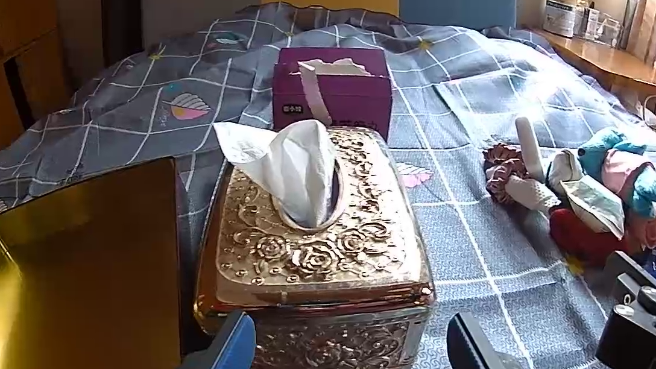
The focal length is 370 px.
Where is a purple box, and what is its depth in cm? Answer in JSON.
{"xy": [356, 97], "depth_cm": 29.6}
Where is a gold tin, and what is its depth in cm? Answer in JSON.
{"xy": [64, 304], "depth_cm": 26.7}
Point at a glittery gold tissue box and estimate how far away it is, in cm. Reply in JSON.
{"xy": [339, 298], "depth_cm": 16.5}
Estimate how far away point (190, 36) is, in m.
0.736
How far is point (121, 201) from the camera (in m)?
0.353
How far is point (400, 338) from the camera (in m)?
0.187
